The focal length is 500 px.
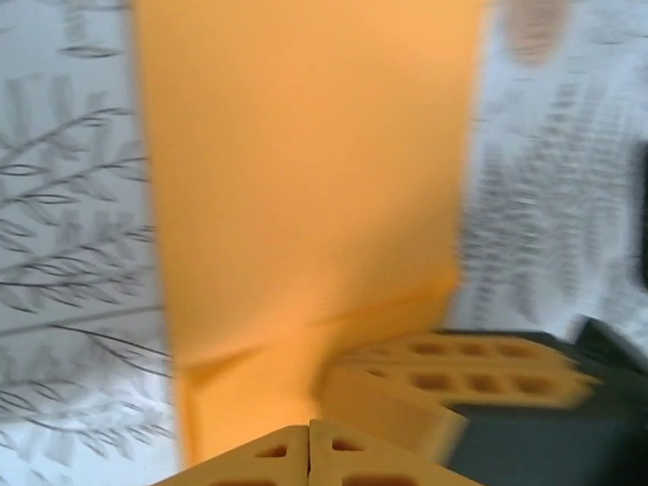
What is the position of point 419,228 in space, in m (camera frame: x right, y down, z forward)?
(0.028, -0.004, 0.147)

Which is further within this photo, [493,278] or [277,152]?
[493,278]

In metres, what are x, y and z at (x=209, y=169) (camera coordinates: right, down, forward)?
(-0.023, -0.015, 0.100)

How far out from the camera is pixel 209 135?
0.10m

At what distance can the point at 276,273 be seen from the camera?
0.383ft

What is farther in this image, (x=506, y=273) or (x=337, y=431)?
(x=506, y=273)

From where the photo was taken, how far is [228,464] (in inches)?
2.85

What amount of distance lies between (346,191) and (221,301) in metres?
0.04

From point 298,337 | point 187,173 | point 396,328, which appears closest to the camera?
point 187,173

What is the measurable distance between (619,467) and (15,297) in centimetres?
12.7

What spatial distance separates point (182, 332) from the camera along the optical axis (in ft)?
0.35

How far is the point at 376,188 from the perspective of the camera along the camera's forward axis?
131 mm

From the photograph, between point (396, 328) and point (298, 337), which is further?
point (396, 328)

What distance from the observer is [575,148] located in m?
0.20

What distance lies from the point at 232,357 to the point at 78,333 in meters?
0.04

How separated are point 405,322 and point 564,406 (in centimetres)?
5.3

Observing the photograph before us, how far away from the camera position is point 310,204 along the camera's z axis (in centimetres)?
11.8

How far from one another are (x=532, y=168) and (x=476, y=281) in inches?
1.75

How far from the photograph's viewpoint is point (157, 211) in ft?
0.31

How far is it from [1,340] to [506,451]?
0.10 m

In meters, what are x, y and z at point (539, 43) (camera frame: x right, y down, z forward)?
(0.068, -0.063, 0.161)

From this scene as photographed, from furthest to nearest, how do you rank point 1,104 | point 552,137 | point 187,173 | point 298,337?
point 552,137, point 298,337, point 187,173, point 1,104

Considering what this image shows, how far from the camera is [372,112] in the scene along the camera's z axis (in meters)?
0.12
